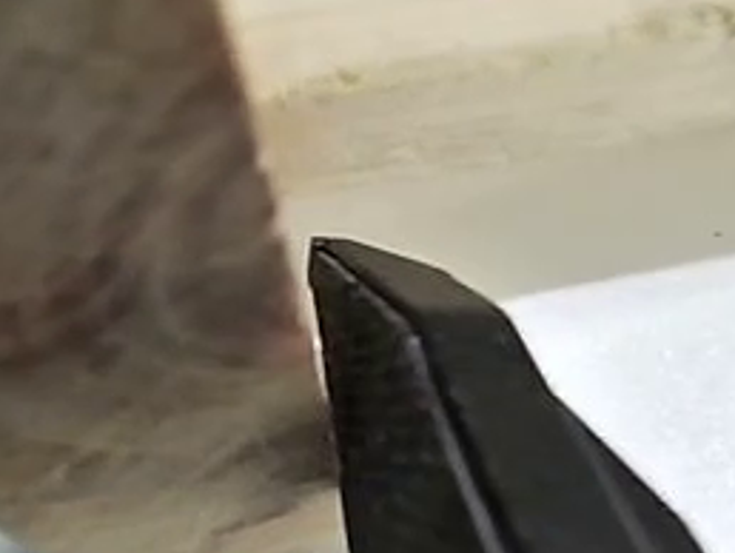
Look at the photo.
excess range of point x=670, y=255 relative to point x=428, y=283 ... 3.2 cm
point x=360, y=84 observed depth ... 8.9 cm
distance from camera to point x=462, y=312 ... 7.7 cm
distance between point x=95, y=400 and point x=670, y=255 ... 7.8 cm
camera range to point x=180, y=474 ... 7.7 cm
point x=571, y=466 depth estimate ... 6.7 cm
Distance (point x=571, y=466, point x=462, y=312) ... 1.6 cm
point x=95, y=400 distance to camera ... 6.2 cm
